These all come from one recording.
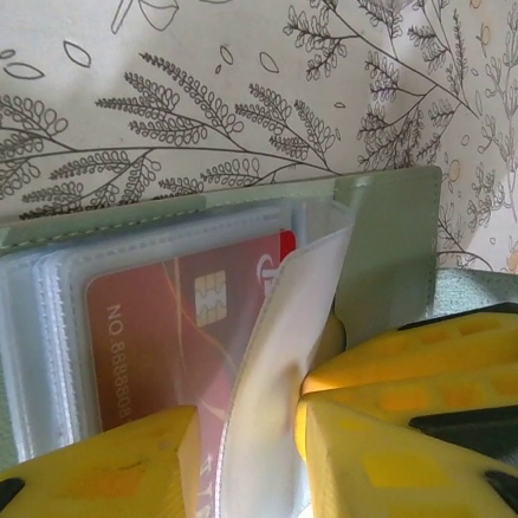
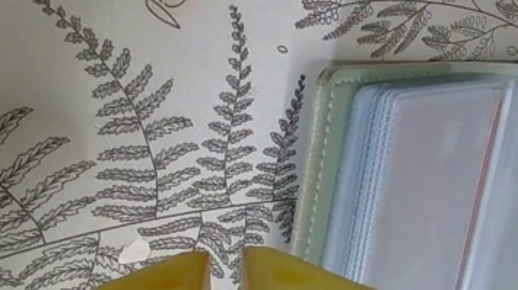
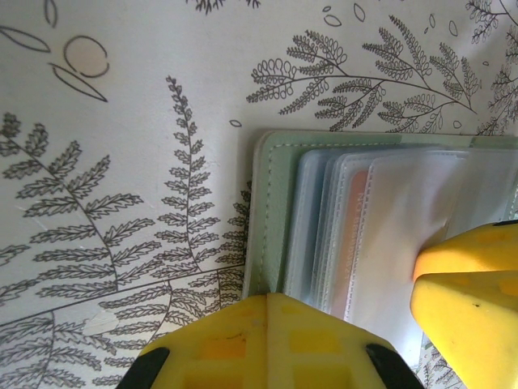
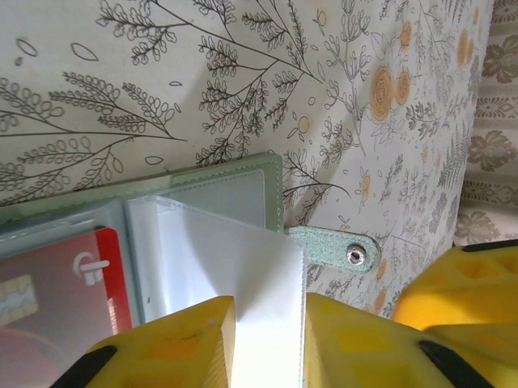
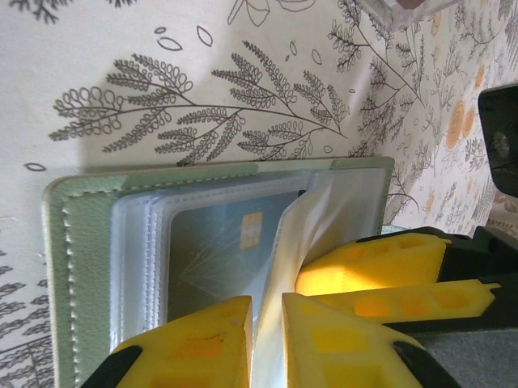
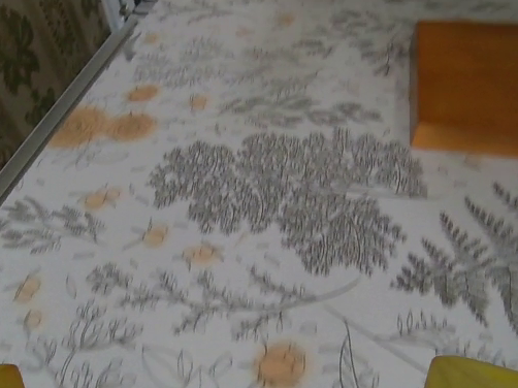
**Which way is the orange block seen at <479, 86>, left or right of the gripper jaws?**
right

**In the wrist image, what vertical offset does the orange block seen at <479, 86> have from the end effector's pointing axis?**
up 4.8 cm

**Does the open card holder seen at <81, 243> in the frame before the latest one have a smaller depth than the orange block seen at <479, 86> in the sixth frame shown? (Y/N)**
Y

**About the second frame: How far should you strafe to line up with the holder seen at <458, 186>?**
right 7.0 cm

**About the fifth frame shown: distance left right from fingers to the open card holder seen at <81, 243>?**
left 4.1 cm

